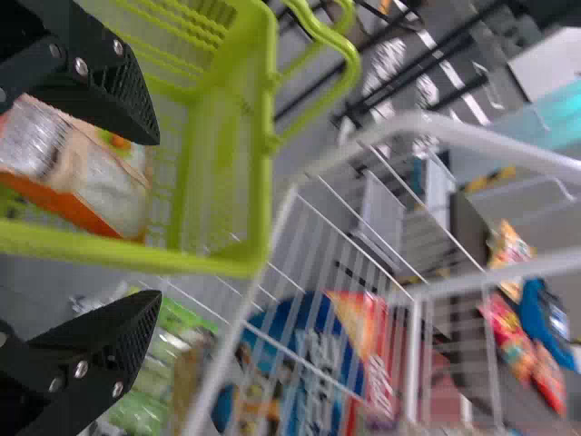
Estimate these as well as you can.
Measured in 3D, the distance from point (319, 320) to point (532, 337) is 116.5 centimeters.
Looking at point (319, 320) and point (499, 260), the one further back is point (499, 260).
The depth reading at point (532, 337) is 122.7 centimeters.
